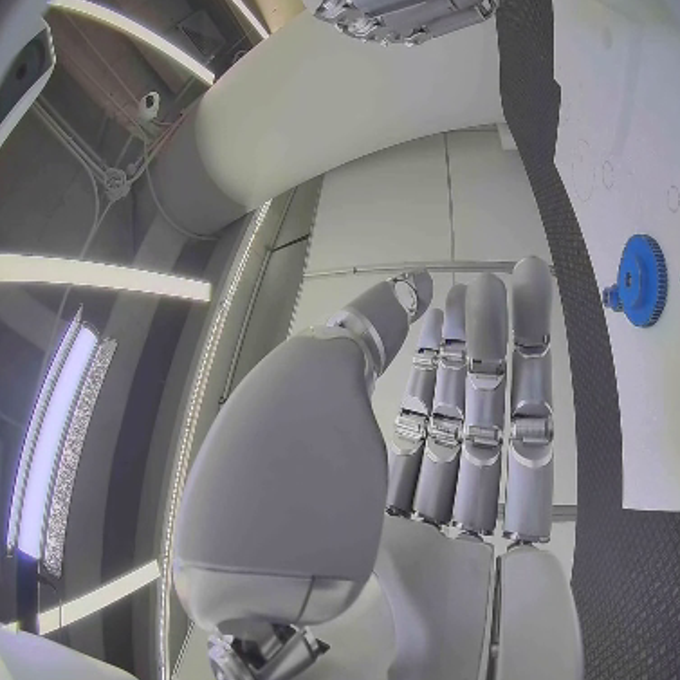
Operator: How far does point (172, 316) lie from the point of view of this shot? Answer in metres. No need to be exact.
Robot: Approx. 1.46 m
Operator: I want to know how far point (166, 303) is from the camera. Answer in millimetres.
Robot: Approx. 1458 mm
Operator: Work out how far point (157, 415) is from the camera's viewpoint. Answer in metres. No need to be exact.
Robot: Approx. 1.24 m
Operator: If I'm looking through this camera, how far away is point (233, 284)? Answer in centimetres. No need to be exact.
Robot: Approx. 171 cm
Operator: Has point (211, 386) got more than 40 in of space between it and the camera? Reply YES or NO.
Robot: YES
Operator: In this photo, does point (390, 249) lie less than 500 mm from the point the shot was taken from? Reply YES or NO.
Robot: NO
